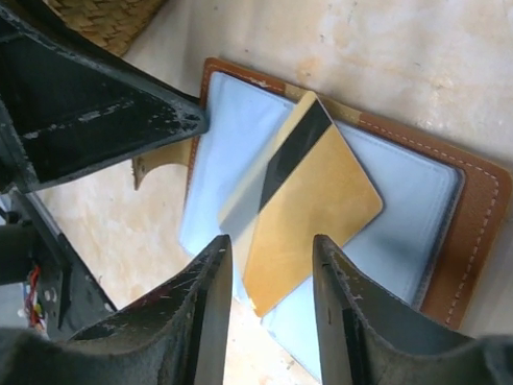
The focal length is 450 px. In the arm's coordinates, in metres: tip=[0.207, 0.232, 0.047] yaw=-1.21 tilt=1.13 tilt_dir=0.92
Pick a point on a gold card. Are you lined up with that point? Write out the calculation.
Gold card: at (304, 194)
Where the gripper would land, going straight down: (345, 236)
Error right in the image ≈ -0.011 m
Error up in the image ≈ 0.016 m
Image right, in the arm's axes = (cos(yaw), sin(yaw)) = (cos(-1.21), sin(-1.21)) = (0.353, -0.936)
Image up, in the arm's axes = (-sin(yaw), cos(yaw)) = (0.936, 0.353)
Move = error right × image right + error up × image up = -0.011 × (0.353, -0.936) + 0.016 × (0.936, 0.353) = (0.011, 0.016) m
New position = tip + move = (0.207, 0.232) + (0.011, 0.016) = (0.218, 0.248) m
Distance to move = √(0.011² + 0.016²) = 0.019 m
Lined up (within 0.02 m)? 0.019 < 0.02, so yes
